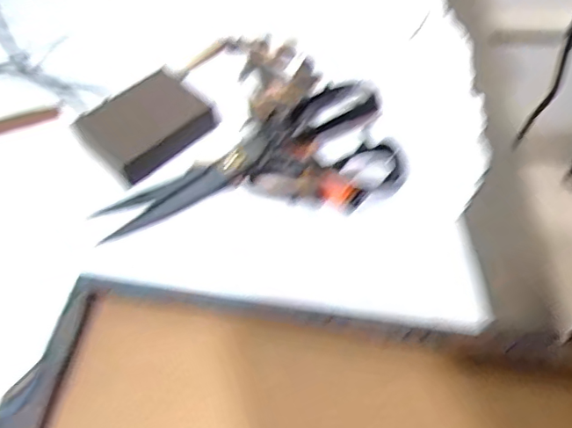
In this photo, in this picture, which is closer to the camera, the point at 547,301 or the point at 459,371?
the point at 459,371

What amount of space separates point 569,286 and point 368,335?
121.8cm

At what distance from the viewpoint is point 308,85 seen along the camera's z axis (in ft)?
1.467

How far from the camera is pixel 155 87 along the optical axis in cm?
43.2

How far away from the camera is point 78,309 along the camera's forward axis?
0.989 ft

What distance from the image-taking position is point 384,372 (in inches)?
10.92

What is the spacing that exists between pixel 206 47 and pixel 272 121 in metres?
0.352

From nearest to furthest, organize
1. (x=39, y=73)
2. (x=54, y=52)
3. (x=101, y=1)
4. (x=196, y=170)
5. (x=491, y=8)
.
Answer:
(x=196, y=170), (x=39, y=73), (x=101, y=1), (x=54, y=52), (x=491, y=8)

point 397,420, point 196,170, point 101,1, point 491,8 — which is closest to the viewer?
point 397,420

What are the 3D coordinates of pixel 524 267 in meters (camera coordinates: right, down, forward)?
(0.609, 0.137, 1.315)

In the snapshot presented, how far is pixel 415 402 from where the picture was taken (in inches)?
10.64

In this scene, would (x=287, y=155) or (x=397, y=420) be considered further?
(x=287, y=155)

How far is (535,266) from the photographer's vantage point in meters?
1.308

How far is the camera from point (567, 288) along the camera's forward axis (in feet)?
4.273

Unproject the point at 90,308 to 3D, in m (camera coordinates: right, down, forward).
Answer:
(-0.115, 0.056, 0.303)

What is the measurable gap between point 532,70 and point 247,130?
0.834m

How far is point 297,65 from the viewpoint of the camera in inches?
18.46

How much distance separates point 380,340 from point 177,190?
7.44 inches

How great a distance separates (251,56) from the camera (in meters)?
0.464

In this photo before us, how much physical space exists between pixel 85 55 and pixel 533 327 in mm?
1206

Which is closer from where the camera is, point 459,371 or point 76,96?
point 459,371

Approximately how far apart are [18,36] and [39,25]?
36 mm

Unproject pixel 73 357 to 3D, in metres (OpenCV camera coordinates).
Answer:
(-0.123, 0.083, 0.298)
